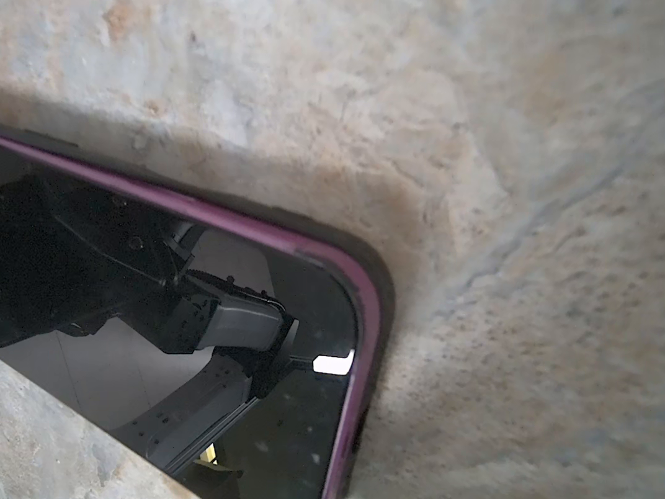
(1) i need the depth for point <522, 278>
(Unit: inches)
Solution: 2.9
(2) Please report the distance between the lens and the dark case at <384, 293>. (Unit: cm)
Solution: 8.5
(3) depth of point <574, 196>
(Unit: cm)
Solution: 7.0
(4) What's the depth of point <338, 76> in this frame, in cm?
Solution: 8.1
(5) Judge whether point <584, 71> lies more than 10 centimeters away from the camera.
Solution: no
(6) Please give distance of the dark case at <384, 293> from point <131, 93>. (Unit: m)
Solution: 0.074
